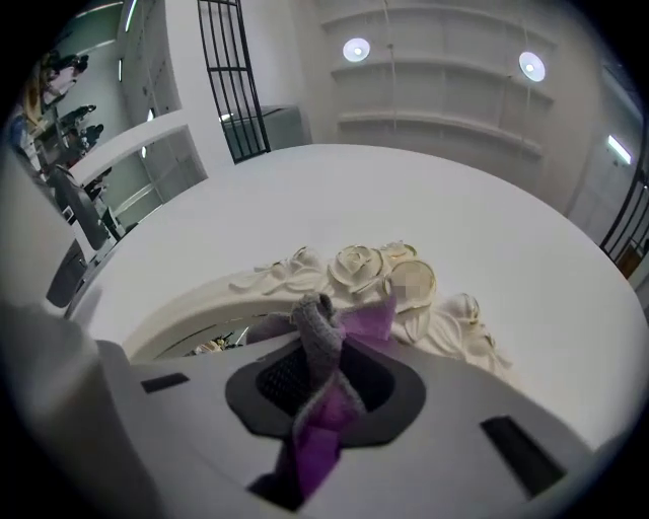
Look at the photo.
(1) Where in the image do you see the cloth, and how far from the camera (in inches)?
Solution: [323, 344], 3.0 inches
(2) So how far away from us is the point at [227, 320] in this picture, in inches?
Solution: Depth: 6.5 inches.
